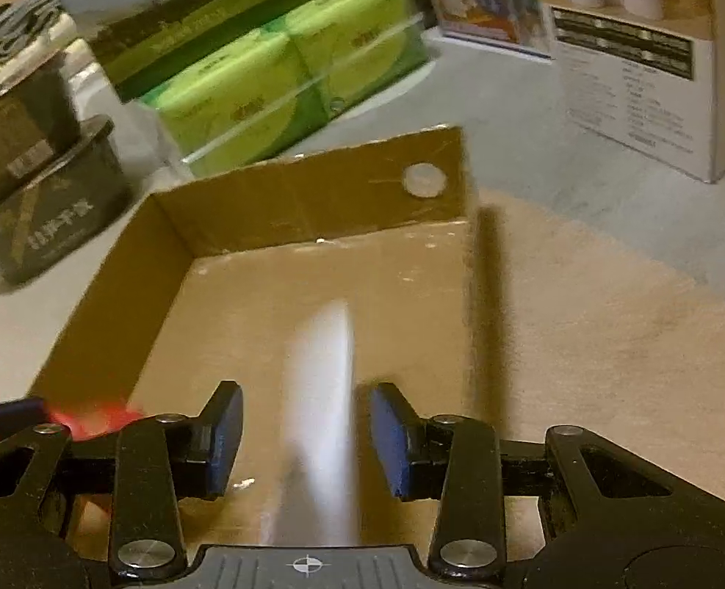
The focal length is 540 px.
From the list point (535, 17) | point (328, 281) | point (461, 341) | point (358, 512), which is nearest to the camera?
point (358, 512)

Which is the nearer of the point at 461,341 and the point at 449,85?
the point at 461,341

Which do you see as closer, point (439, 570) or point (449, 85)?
point (439, 570)

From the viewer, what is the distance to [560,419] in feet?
0.732

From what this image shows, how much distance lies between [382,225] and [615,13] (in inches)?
7.68

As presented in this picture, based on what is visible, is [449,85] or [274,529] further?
[449,85]

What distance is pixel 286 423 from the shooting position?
0.265m

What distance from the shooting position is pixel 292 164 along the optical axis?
31.7 cm

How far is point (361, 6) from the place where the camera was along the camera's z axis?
439 millimetres

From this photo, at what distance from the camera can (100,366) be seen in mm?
286

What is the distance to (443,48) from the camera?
51.2cm

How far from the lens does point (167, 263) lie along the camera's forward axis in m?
0.356

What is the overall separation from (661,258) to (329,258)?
0.645 feet

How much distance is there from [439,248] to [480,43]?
297mm

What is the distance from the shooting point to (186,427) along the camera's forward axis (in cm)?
10.3

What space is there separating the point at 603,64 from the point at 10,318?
1.708 ft

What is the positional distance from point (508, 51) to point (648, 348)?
34.9 centimetres

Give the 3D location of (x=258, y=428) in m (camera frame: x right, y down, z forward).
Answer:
(-0.051, 0.067, 0.267)

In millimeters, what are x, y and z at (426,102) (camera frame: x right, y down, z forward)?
(57, -162, 448)

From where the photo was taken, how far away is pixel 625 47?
0.904 feet

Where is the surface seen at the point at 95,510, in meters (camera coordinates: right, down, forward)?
(-0.125, 0.106, 0.228)

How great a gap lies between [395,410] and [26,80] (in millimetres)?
450

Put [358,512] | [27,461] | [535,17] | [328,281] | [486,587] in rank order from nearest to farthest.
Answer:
[486,587] → [27,461] → [358,512] → [328,281] → [535,17]
